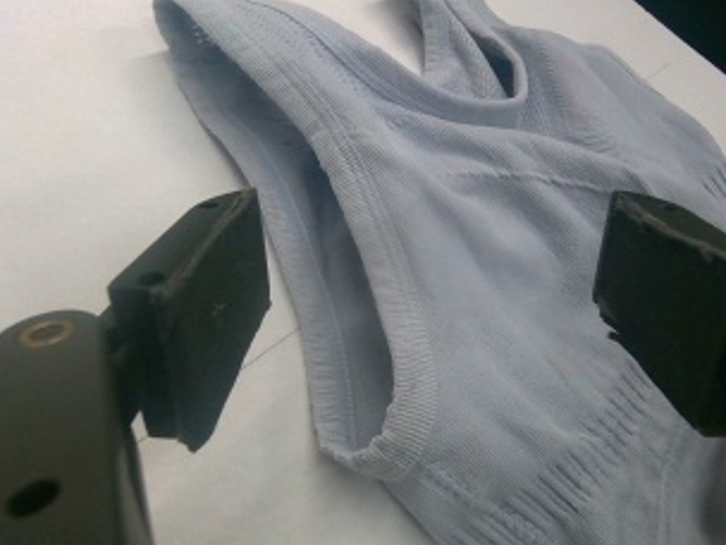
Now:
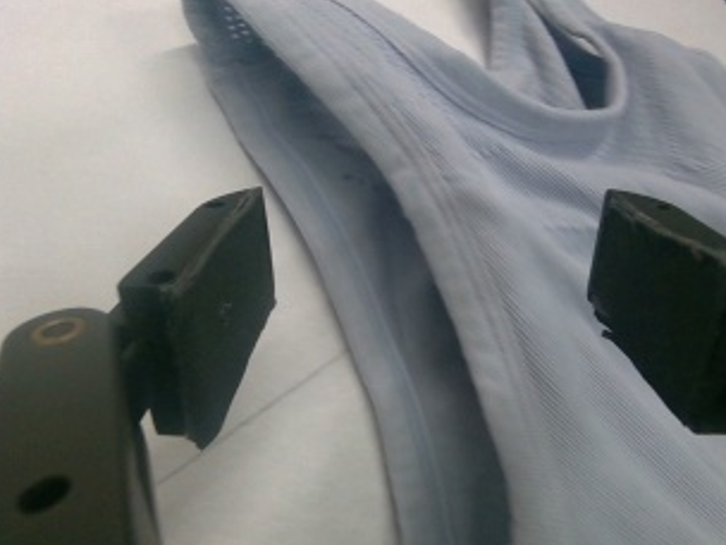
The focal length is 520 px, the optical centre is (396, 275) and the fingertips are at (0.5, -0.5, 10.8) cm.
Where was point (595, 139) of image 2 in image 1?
[503, 122]
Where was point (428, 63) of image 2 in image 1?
[351, 56]
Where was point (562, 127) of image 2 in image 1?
[468, 112]
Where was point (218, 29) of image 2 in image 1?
[185, 35]
